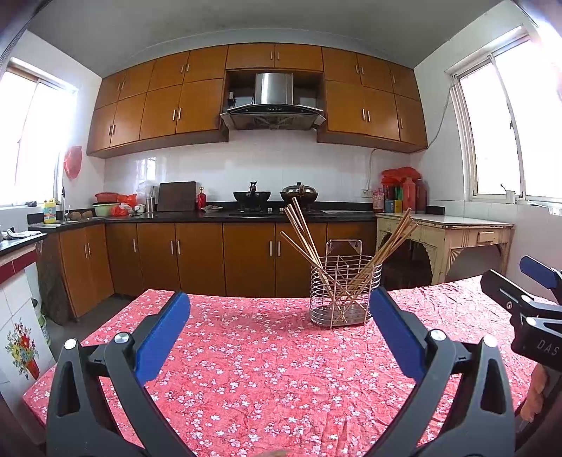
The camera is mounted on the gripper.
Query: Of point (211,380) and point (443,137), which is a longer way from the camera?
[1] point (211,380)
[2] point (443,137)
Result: 2
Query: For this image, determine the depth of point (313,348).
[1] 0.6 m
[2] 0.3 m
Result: 2
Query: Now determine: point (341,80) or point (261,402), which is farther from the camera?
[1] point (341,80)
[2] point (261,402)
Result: 1
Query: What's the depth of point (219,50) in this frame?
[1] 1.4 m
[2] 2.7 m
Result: 1
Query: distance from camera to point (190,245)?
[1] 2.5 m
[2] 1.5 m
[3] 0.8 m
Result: 2
